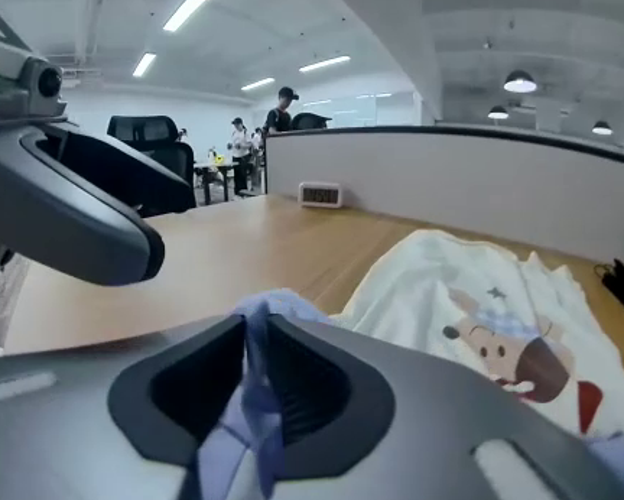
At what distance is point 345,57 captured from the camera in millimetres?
3392

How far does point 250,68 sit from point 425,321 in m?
6.726

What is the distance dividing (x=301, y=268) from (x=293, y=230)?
165mm

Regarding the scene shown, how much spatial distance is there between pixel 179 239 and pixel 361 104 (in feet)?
17.918

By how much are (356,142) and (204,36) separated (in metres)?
4.935

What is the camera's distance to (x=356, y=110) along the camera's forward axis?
179.85 inches

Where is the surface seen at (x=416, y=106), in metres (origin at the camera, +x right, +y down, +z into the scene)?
(2.382, -2.897, 3.981)

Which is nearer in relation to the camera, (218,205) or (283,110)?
(218,205)

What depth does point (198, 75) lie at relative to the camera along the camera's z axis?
163.16 inches

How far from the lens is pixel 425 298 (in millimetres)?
270

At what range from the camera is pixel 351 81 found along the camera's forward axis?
14.359 feet

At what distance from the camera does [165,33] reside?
7.480 feet

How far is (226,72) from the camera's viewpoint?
14.862ft

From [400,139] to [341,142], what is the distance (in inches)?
7.15

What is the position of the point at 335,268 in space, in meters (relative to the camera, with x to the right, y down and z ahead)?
(0.037, 0.028, 0.349)

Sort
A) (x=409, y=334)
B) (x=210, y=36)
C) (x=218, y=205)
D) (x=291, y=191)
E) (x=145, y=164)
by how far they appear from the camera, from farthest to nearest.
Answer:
(x=210, y=36) > (x=291, y=191) > (x=218, y=205) > (x=409, y=334) > (x=145, y=164)

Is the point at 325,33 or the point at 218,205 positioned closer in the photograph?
the point at 218,205

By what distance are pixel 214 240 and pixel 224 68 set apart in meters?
6.553

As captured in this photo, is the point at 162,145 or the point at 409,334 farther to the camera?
the point at 162,145

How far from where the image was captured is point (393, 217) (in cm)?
62.0

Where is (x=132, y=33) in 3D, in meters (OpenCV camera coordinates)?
(-3.166, -3.996, 1.909)

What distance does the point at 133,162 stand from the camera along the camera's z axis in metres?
0.101

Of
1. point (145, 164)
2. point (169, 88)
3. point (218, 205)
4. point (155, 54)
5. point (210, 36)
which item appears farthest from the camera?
point (169, 88)
